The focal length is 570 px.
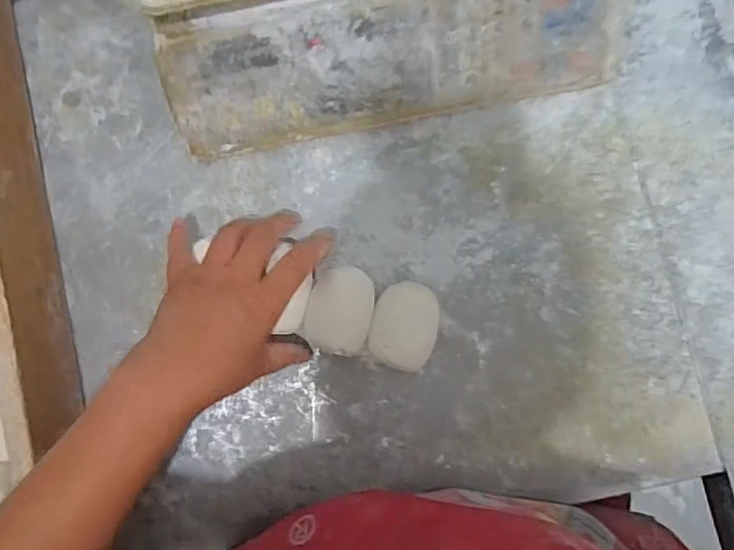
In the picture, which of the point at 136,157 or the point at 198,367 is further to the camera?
the point at 136,157

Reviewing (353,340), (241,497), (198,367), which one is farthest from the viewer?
(241,497)

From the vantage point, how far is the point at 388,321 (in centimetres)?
41.2

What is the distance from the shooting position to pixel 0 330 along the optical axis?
15.09 inches

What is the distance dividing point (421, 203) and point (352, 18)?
14.3cm

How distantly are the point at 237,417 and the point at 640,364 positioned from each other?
1.030 ft

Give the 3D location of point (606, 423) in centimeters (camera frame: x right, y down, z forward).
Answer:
(18.2, 11.3, 44.2)

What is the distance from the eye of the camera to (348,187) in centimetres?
44.7

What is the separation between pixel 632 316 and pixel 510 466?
0.483 feet

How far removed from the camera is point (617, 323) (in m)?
0.441

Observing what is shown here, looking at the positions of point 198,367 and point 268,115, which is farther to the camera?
point 268,115

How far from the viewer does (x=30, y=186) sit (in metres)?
0.443

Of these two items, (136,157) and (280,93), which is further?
(136,157)

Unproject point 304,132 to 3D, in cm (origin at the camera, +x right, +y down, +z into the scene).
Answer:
(-4.9, -11.1, 43.9)

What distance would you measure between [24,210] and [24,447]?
0.587 feet

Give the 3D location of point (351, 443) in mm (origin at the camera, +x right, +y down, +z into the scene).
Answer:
(-12, 132, 445)

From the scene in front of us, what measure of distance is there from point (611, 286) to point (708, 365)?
8.9 cm

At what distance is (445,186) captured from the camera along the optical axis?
45.0cm

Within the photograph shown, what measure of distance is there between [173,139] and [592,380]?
38.3 cm

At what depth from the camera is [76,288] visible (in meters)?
0.457

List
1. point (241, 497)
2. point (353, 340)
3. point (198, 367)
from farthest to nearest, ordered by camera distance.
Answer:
point (241, 497) → point (353, 340) → point (198, 367)

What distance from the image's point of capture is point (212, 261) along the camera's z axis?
38.7 centimetres

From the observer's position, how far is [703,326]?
1.431ft
